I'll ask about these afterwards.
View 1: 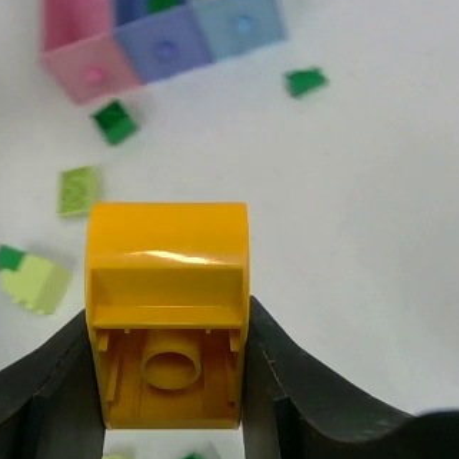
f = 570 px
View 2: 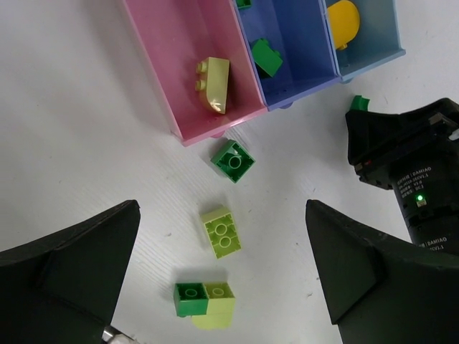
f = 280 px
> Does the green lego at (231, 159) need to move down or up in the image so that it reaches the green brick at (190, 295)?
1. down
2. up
1
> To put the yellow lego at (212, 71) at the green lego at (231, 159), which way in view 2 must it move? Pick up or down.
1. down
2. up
1
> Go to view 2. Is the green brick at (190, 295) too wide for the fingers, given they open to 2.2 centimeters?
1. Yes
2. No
1
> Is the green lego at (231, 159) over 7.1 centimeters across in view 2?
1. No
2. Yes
1
